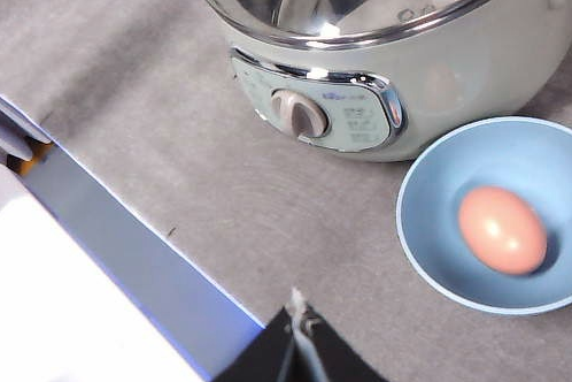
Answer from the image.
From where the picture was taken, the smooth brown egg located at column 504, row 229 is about 30.4 centimetres away.
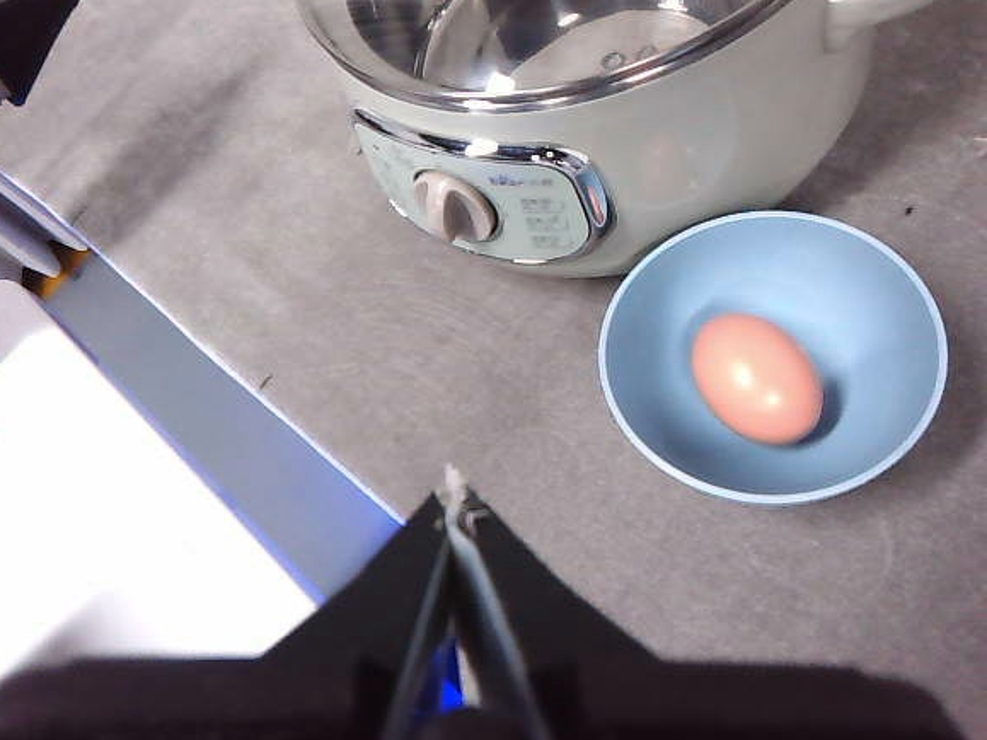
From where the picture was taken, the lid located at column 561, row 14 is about 44.4 centimetres away.
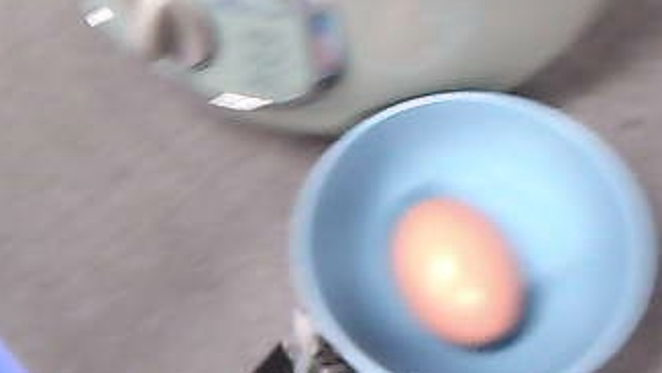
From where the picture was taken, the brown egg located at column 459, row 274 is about 33.5 centimetres away.
